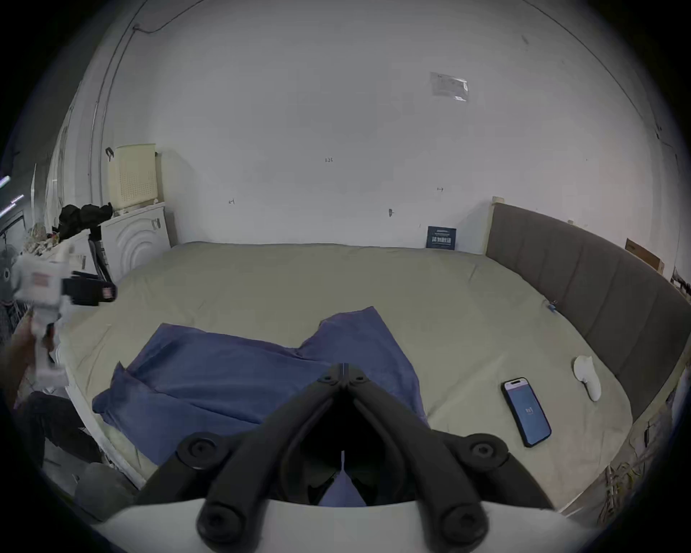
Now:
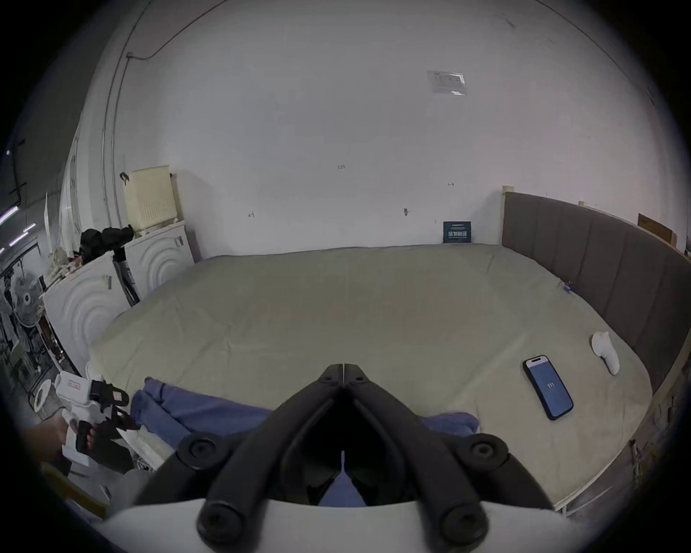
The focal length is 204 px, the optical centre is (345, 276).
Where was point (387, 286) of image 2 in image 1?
[364, 289]
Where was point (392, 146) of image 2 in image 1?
[385, 144]
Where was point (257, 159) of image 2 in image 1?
[244, 145]
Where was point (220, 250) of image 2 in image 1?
[197, 235]
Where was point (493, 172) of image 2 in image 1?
[485, 182]
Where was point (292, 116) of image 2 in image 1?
[285, 103]
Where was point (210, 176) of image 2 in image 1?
[195, 158]
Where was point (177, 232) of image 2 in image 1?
[156, 213]
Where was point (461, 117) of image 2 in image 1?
[459, 123]
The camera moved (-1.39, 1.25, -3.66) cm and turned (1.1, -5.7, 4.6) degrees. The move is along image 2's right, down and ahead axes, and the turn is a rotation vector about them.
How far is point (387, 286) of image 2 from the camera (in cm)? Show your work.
Match in image 1: (364, 289)
Lens distortion: small
Corrected for the turn = (364, 289) rotated by (-1.1, 5.7, -4.6) degrees = (386, 291)
Parallax in y = 291 - 286 = 5 px, too small to triangulate
Estimated depth ≈ 67.7 cm
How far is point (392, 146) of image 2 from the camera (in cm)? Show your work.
Match in image 1: (385, 144)
Lens distortion: too large to triangulate
Estimated depth ≈ 95.8 cm
